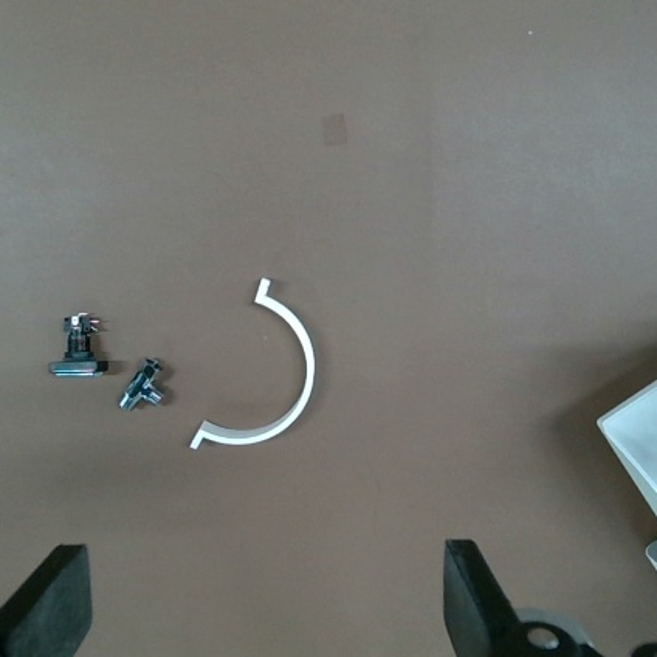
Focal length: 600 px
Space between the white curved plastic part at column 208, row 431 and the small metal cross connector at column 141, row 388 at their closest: 4.9 cm
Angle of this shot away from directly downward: 8°
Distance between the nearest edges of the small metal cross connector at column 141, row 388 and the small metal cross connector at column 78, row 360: 2.8 cm
